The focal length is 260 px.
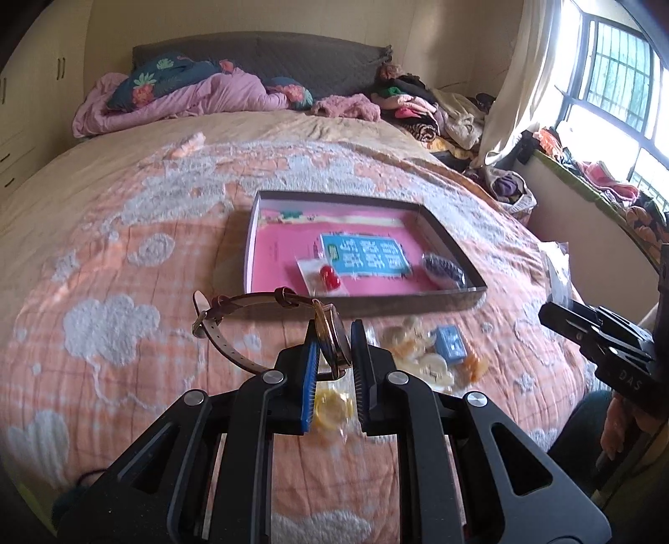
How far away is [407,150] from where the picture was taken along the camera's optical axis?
3.089 ft

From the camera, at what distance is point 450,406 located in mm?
68

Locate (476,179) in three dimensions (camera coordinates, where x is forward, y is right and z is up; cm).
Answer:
(143.9, 93.5, 56.8)

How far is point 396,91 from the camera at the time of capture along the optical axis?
1.470 m

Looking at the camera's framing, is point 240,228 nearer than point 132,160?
Yes

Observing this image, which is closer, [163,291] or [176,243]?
[163,291]

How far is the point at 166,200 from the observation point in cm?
39.6

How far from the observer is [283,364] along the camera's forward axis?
0.087m

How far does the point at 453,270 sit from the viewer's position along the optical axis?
0.319 metres

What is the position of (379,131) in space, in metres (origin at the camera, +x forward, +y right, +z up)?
(1.169, 0.230, 0.683)

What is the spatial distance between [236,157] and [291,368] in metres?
0.645

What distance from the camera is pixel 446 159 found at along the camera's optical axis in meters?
1.579

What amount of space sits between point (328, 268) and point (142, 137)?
109.4 centimetres

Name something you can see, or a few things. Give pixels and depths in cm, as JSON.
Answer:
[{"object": "bag", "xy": [328, 275], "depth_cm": 29.0}, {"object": "brown strap", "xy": [234, 301], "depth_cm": 13.0}, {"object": "shallow pink-lined box", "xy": [418, 299], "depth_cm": 27.5}, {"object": "small blue box", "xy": [450, 342], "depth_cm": 25.1}, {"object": "wristwatch", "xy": [334, 347], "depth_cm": 10.4}, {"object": "blue card", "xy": [363, 255], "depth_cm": 35.6}]

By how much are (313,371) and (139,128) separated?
4.862 feet

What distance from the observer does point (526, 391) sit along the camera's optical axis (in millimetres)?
224

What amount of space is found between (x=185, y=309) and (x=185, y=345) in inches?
1.76

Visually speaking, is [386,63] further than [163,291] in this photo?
Yes
